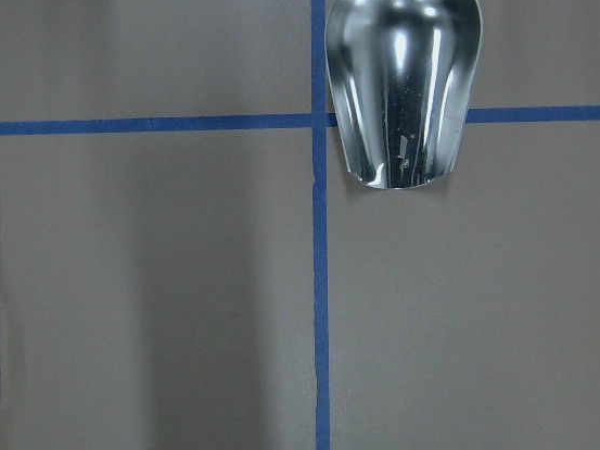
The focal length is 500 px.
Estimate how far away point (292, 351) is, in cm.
36.2
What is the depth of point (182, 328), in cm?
36.7
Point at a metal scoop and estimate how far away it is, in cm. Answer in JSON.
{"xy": [401, 69], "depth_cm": 31.0}
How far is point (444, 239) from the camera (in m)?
0.353
